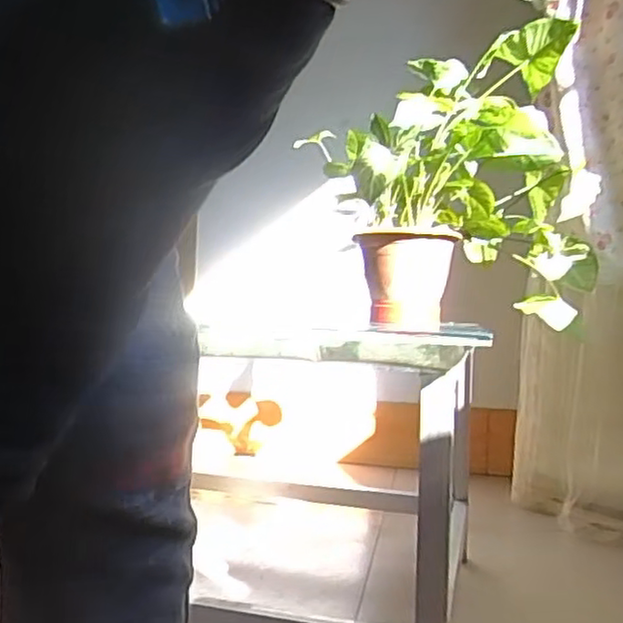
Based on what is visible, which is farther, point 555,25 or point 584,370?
point 584,370

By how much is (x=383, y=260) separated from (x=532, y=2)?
37.44 inches

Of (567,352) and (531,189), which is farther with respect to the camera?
(567,352)

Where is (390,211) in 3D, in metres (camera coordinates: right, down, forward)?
(0.141, -0.179, 1.250)

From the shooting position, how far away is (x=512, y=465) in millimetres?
1722

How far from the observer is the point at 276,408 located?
2094 mm

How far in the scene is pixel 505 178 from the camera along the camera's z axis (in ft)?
4.50

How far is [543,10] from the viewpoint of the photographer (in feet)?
5.58

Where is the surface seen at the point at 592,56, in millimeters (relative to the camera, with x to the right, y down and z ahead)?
(648, -589, 1621)

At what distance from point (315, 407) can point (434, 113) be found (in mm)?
1175

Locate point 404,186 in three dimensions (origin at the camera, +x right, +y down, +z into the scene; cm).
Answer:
(16.5, -22.1, 123.3)

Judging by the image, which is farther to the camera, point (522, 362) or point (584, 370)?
point (522, 362)

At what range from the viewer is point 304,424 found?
213.8cm

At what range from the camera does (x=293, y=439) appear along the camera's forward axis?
2128 millimetres

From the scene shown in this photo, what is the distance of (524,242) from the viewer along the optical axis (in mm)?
1447

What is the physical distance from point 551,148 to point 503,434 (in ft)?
2.63

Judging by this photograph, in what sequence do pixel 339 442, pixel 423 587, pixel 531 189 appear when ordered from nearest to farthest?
1. pixel 423 587
2. pixel 531 189
3. pixel 339 442

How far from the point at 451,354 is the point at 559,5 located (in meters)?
1.26

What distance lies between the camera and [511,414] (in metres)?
1.77

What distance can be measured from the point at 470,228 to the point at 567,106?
56.2 centimetres

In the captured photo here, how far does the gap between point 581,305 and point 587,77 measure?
20.91 inches

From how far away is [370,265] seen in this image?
1.24 meters

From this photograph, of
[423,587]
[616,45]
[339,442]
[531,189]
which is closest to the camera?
[423,587]
